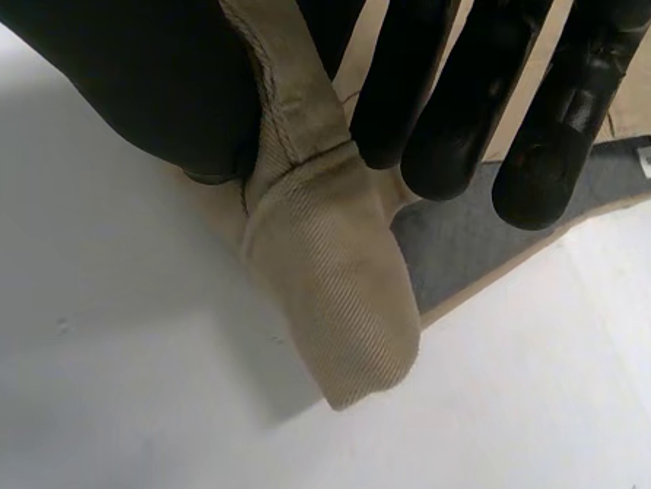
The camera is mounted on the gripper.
Operator: Give me the depth of pixel (275, 448). In inches, please. Number only.
Robot: 5.7
Operator: What is the distance between the camera and pixel (381, 135)? In inches, please. Number only.
Robot: 5.2
Operator: What depth does the camera see pixel (12, 146) at? In inches, please. Number only.
Robot: 5.2
Operator: distance camera pixel (302, 407)
In inches, please. Number only.
Robot: 6.0
Operator: Does the gap between the lens and pixel (216, 253) exceed 10 inches?
Robot: no
Operator: Estimate the distance between the camera and pixel (590, 219). In inches, please. Number only.
Robot: 10.0
Operator: What distance separates pixel (607, 469) from the camera? In inches, please. Number only.
Robot: 8.3
